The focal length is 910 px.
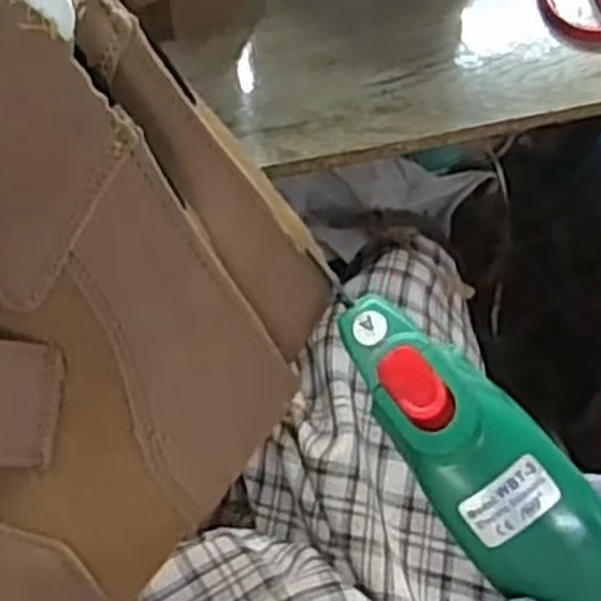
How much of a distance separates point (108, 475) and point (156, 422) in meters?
0.021

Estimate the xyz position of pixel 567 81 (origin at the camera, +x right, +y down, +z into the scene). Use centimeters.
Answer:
(17.1, -14.1, 58.2)

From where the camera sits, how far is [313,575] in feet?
1.476

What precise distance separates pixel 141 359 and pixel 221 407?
0.028m

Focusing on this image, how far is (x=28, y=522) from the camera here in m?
0.266

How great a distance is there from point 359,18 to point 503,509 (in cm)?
42.1

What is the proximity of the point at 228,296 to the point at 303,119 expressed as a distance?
0.317 metres

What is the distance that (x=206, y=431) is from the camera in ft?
0.891

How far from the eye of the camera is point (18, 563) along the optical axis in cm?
26.8

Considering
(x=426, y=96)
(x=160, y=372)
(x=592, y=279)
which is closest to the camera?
(x=160, y=372)

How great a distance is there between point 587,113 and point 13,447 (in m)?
0.440

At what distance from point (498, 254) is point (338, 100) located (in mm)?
523

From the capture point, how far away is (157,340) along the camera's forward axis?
10.27 inches

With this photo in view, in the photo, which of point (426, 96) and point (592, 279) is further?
point (592, 279)

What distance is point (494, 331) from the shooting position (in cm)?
103.3

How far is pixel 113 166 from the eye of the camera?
9.90 inches

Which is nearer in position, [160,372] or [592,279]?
[160,372]

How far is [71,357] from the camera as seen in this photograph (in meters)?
0.266

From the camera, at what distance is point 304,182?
39.99 inches

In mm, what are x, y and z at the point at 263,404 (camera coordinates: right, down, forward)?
(-11, 31, 279)

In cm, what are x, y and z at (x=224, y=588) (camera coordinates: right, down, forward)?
(-3.9, 14.3, 46.5)

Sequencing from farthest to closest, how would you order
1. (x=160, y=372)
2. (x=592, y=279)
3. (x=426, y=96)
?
(x=592, y=279)
(x=426, y=96)
(x=160, y=372)
